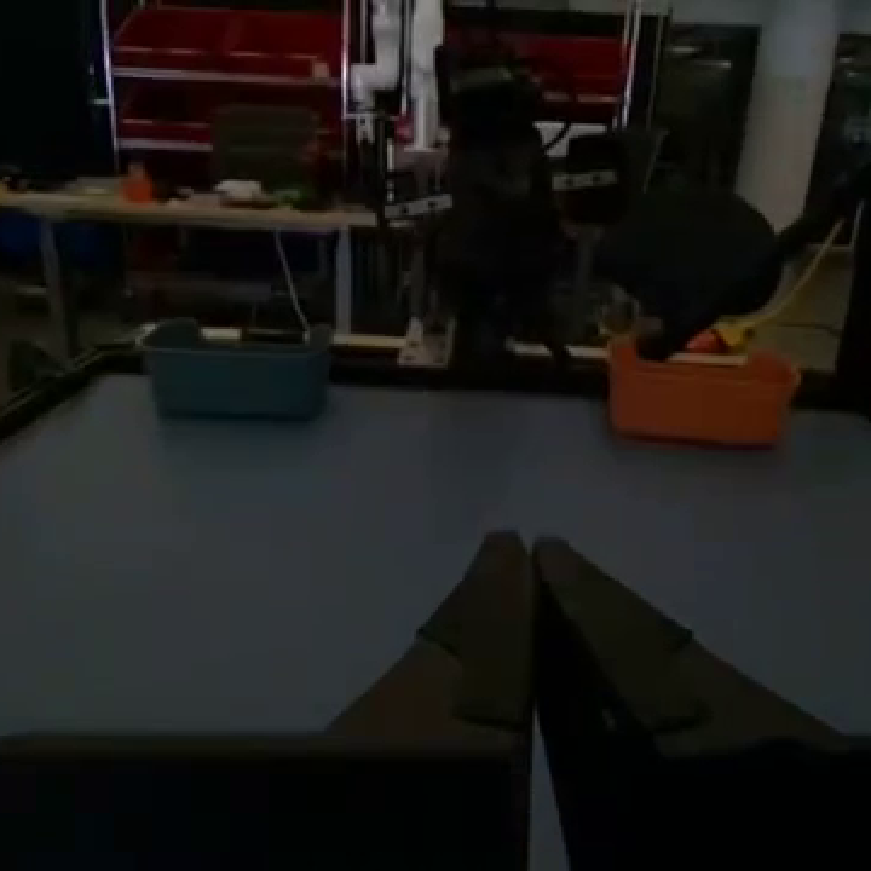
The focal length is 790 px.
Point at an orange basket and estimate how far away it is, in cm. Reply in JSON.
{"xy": [700, 393], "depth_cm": 62.4}
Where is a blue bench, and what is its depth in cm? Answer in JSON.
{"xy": [175, 557], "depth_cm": 44.9}
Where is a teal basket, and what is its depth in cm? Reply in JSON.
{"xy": [235, 368], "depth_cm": 62.3}
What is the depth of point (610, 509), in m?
0.53
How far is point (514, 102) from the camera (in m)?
0.56
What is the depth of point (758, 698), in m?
0.06
